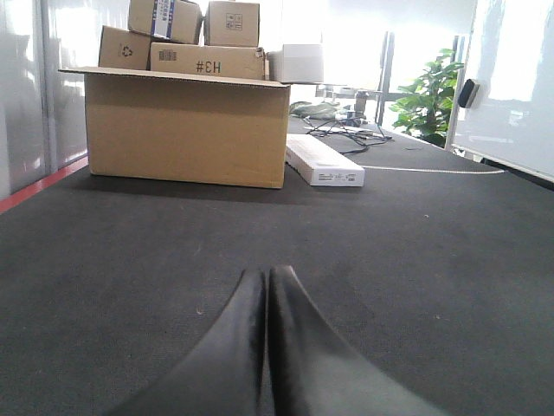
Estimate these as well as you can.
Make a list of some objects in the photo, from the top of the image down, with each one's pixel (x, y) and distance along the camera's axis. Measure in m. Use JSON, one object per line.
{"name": "small cardboard box", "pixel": [177, 21], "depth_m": 0.942}
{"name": "small cardboard box", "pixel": [231, 23], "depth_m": 0.951}
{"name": "small cardboard box", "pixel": [121, 48], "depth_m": 0.960}
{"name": "small cardboard box", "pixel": [212, 61], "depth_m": 0.947}
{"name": "small cardboard box", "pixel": [294, 63], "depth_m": 0.861}
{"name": "black whiteboard eraser", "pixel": [466, 98], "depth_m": 1.675}
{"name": "whiteboard", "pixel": [509, 121], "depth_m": 1.444}
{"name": "large brown cardboard box", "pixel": [140, 123], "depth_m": 0.945}
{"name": "black cable", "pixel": [363, 145], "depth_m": 1.765}
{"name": "white box", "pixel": [316, 162], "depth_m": 1.113}

